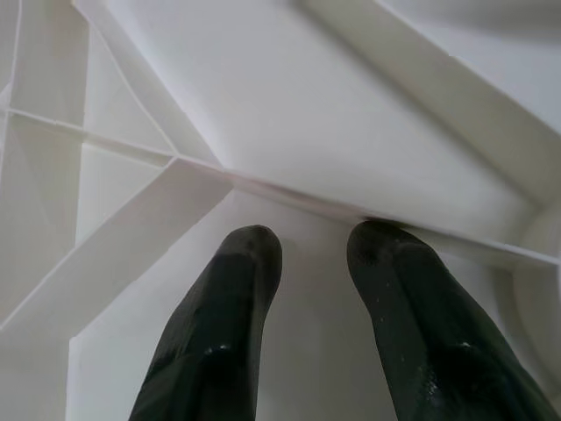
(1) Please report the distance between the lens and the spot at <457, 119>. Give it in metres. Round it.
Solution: Roughly 0.11 metres.
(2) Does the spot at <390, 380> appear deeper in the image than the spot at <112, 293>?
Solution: No.
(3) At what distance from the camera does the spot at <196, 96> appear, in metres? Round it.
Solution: Roughly 0.14 metres.
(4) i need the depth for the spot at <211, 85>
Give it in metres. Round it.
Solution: Roughly 0.14 metres.
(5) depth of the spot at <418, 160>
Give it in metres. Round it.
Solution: Roughly 0.11 metres.
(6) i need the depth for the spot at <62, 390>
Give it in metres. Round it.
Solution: Roughly 0.13 metres.
